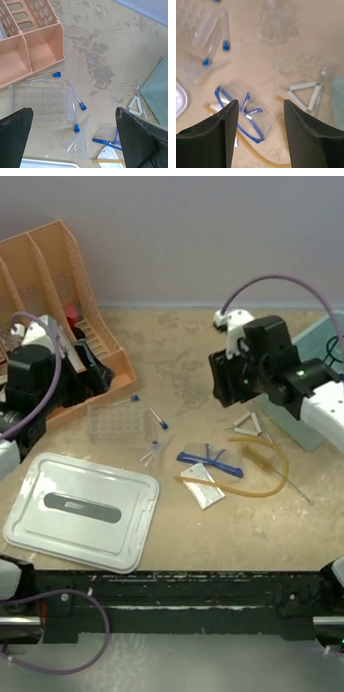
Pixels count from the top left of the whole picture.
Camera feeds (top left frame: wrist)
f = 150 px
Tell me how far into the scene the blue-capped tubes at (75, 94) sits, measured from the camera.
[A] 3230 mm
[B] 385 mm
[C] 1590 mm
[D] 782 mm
B
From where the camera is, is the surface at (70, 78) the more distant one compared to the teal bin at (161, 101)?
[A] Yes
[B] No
B
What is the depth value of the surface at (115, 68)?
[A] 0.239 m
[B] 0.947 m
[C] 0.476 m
C
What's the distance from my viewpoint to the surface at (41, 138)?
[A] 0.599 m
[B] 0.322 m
B
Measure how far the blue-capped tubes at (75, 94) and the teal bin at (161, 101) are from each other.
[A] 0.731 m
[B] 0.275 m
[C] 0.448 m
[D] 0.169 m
B
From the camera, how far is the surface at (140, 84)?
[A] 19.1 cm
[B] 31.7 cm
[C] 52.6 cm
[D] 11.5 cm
C
